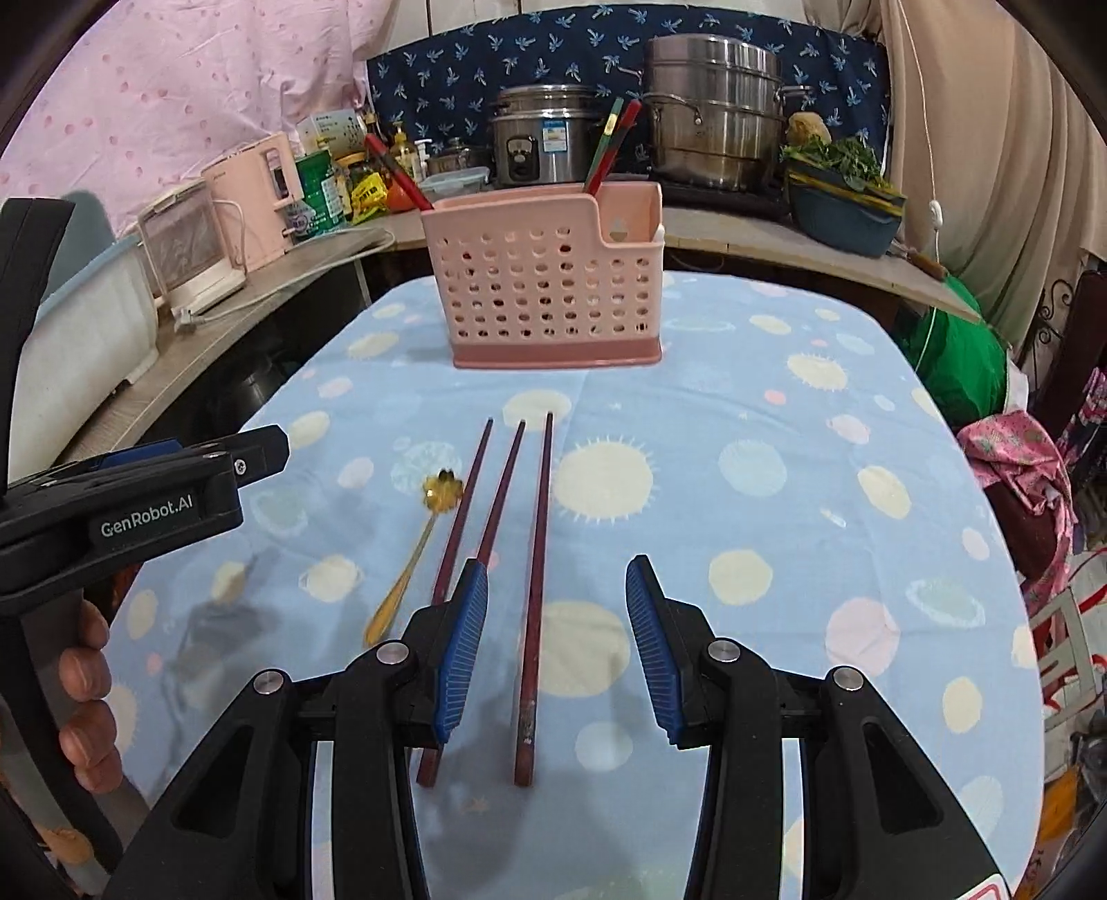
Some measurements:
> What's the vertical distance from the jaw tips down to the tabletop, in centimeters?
The drop is 7.9 cm.
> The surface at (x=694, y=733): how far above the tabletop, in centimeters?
It's 11.6 cm up.
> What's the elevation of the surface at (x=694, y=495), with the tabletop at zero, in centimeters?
It's 0.0 cm up.
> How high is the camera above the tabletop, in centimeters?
The camera is at 19.7 cm.
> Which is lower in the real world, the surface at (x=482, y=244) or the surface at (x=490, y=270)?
The surface at (x=490, y=270) is lower.
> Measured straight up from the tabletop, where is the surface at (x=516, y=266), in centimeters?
It's 9.2 cm up.
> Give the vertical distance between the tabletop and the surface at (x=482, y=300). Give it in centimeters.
It's 6.3 cm up.
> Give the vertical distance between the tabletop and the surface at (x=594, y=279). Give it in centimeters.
Its height is 7.7 cm.
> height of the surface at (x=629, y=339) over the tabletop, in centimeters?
It's 2.2 cm up.
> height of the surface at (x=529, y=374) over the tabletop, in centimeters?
Its height is 0.0 cm.
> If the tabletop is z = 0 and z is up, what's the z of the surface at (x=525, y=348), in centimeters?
Its height is 1.8 cm.
